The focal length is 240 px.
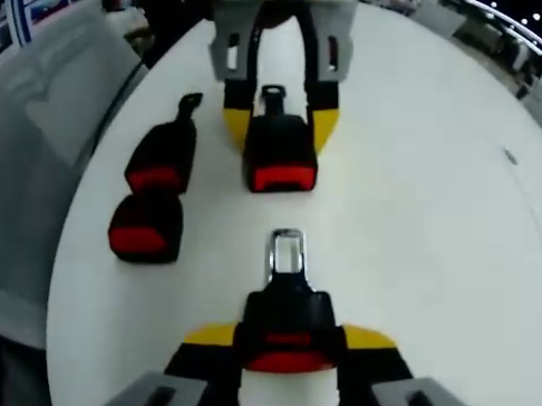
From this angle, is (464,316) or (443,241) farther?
(443,241)

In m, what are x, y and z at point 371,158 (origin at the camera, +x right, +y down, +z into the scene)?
(0.095, -0.043, 0.207)

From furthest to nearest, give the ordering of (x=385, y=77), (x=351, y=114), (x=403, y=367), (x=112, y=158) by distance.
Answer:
(x=385, y=77) → (x=351, y=114) → (x=112, y=158) → (x=403, y=367)

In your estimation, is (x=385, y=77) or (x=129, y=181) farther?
(x=385, y=77)

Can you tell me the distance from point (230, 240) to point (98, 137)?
23.2 centimetres

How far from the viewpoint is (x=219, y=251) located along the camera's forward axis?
0.511ft

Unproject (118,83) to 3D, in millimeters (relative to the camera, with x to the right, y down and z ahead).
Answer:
(-244, -198, 285)

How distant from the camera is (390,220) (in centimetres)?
17.0

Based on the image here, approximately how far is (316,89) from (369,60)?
0.32 metres

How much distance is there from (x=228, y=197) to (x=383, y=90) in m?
0.28

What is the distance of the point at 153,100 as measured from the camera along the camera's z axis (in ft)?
0.89

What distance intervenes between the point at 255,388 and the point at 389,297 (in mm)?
105

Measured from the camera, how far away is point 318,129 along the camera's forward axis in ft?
0.56

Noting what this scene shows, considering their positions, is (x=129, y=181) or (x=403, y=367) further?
(x=129, y=181)

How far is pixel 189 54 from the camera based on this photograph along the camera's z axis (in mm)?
367

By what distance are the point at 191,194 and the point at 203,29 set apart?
0.56 m

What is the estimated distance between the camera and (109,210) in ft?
0.57

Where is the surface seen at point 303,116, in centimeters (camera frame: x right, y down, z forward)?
(3.4, -9.3, 23.9)

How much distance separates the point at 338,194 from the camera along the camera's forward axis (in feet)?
0.60

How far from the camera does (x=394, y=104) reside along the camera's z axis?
0.27m

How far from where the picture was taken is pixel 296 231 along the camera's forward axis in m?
0.16

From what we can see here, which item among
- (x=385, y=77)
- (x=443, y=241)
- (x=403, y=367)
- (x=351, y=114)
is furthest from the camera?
(x=385, y=77)

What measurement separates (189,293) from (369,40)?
2.099 ft
